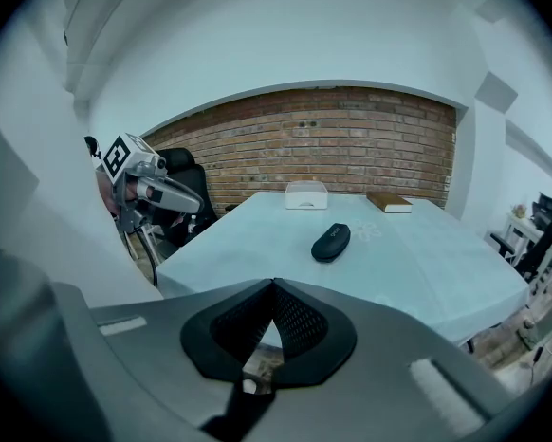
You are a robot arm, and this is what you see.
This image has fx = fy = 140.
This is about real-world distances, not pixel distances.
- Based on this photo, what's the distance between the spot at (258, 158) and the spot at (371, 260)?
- About 91.8 centimetres apart.
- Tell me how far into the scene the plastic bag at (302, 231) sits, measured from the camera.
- I can't answer that: there isn't a plastic bag in the photo.
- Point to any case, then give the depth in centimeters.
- (331, 242), 35.2 centimetres
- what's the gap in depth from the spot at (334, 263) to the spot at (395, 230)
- Roughly 9.9 centimetres farther from the camera.
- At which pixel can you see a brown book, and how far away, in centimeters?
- (389, 202), 58.1 centimetres
